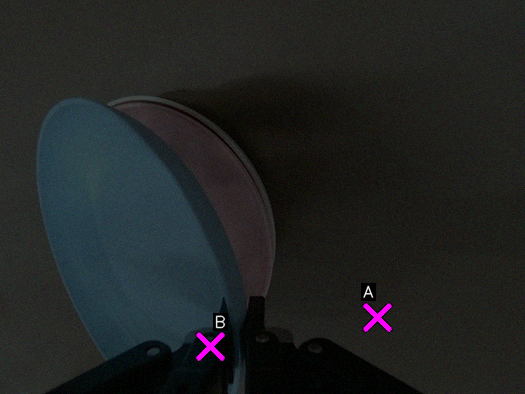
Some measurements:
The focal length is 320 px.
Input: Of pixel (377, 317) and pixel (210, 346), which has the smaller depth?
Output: pixel (210, 346)
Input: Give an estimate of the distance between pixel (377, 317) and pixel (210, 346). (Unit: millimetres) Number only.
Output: 176
